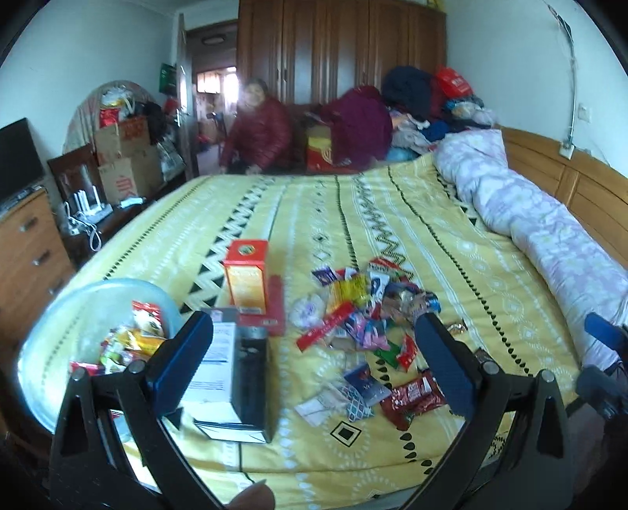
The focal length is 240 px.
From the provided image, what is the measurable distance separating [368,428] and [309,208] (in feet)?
2.59

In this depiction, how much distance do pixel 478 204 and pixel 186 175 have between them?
7.327 ft

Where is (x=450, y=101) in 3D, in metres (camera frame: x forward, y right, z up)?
(1.278, 1.016, 1.080)

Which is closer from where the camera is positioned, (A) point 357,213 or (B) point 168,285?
(B) point 168,285

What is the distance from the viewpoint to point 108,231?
3.419 feet

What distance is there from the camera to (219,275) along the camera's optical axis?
1.894 feet

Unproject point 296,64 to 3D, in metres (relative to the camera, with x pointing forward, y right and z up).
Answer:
(1.581, -0.116, 1.555)

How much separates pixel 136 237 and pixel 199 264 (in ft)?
1.14

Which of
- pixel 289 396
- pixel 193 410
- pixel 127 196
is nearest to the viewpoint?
pixel 193 410

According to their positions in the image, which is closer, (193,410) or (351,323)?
(193,410)

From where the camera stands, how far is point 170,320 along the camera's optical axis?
306 mm

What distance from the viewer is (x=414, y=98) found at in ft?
4.38

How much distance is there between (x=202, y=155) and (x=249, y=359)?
238.4 cm

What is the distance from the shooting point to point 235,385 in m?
0.24

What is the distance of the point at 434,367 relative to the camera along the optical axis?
0.275 ft

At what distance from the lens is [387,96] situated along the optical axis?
4.834 feet

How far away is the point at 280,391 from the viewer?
342mm
